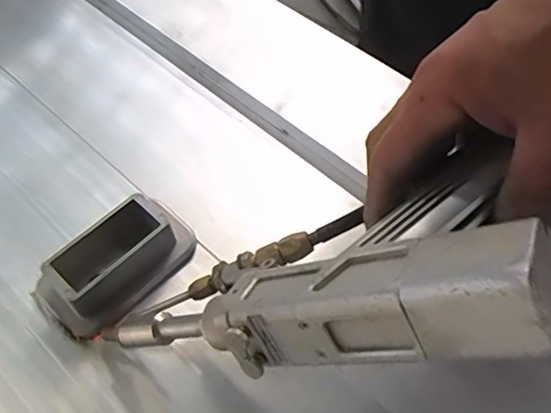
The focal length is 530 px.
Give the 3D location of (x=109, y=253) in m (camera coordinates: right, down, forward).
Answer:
(-0.109, 0.031, 0.346)

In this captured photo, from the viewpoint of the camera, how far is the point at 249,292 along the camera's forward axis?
234 millimetres

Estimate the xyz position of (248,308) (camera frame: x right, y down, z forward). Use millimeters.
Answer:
(-11, 43, 222)

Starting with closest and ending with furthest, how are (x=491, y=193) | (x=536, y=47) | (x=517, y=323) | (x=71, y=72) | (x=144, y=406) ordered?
(x=517, y=323) < (x=536, y=47) < (x=491, y=193) < (x=144, y=406) < (x=71, y=72)

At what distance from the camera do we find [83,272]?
339mm

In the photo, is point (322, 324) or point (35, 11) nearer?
point (322, 324)

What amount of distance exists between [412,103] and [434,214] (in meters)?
0.05

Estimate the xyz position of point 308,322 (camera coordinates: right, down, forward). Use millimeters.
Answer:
(13, 45, 203)

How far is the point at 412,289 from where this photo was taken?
17.7 centimetres

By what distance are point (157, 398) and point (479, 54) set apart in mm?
248

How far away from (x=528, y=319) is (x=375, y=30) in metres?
0.50

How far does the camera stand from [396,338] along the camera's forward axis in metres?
0.19

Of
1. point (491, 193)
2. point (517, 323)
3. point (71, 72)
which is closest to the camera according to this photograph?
point (517, 323)

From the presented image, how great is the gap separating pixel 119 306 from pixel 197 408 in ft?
0.26

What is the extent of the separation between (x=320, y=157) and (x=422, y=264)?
0.22m

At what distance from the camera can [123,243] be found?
350 millimetres

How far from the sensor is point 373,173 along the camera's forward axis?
241 mm

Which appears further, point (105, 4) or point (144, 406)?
point (105, 4)

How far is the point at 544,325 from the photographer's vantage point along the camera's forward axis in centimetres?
15.7

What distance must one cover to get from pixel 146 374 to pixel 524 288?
9.18 inches

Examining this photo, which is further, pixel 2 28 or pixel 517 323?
pixel 2 28

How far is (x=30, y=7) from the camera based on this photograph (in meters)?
0.49

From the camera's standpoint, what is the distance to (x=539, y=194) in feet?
0.68
